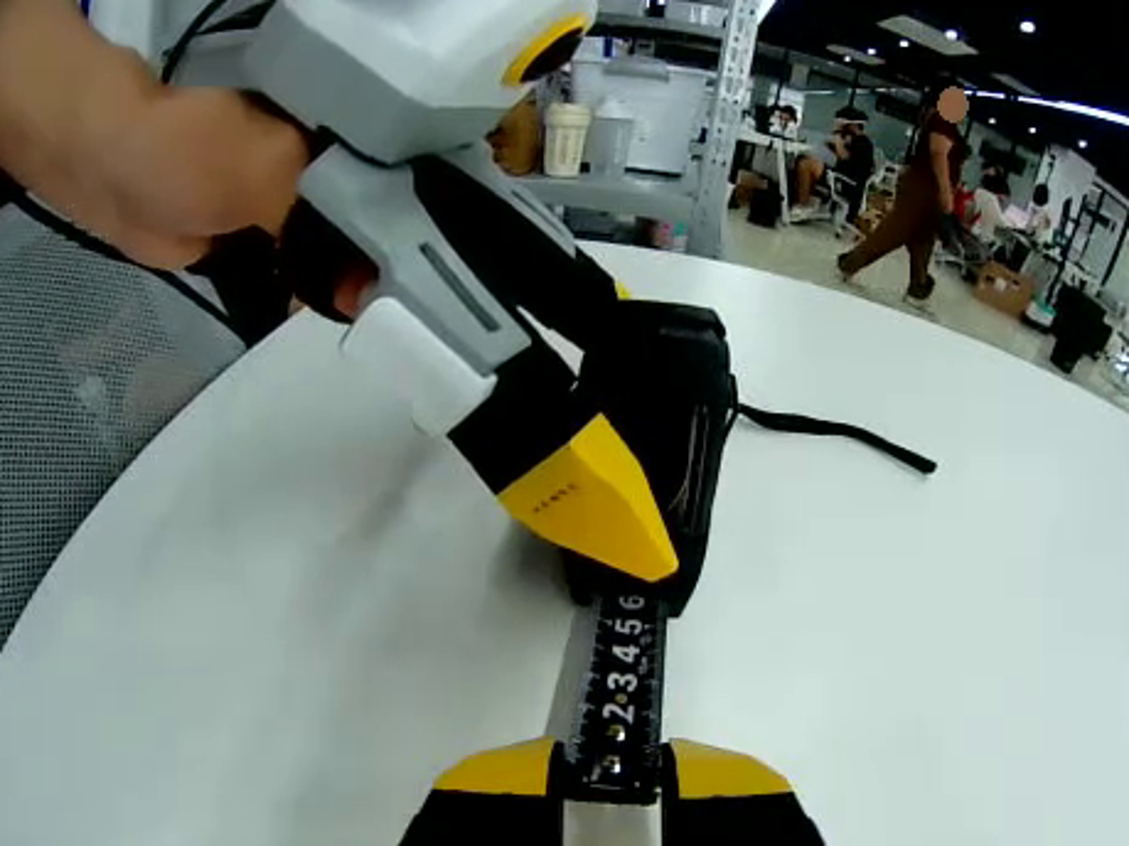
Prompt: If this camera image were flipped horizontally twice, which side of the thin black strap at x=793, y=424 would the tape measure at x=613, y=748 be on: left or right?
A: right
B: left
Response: B

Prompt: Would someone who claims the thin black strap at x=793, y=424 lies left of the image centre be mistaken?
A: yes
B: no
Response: A

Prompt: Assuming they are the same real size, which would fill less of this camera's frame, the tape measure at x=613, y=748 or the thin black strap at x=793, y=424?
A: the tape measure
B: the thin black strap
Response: B

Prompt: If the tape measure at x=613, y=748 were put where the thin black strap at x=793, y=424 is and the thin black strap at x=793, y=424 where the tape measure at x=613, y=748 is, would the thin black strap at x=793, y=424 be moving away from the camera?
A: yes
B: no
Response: B

